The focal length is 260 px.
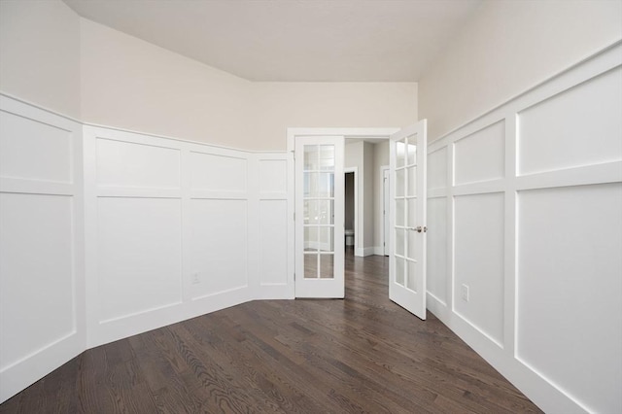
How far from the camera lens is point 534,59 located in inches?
58.7

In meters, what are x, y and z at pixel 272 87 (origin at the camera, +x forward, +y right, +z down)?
(3.21, -0.47, -1.46)

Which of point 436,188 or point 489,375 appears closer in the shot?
point 489,375

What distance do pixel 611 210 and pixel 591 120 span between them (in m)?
0.41

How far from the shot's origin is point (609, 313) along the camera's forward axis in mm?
1126

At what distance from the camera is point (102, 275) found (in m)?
2.15

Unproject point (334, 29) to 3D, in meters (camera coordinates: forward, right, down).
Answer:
(2.25, 0.20, -1.52)

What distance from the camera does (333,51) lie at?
2.57 meters

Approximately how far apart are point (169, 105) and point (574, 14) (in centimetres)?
295

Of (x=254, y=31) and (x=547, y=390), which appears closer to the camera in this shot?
(x=547, y=390)

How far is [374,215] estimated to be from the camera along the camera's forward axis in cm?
632

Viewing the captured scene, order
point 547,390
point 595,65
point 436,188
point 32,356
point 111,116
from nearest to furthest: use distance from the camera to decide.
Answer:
point 595,65 < point 547,390 < point 32,356 < point 111,116 < point 436,188

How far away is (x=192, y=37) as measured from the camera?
2359 mm

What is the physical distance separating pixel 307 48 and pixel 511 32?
5.33 feet

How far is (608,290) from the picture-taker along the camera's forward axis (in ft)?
3.72

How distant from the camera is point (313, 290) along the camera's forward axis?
10.5 feet

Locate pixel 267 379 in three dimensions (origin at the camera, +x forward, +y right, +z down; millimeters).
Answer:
(1693, -280, 1115)

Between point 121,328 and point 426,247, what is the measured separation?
9.51 ft

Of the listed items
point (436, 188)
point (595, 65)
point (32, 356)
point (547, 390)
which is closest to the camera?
point (595, 65)

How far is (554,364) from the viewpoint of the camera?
1.37 metres

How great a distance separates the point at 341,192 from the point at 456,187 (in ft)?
4.20

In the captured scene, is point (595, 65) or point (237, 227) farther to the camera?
point (237, 227)

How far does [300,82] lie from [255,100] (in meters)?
0.60
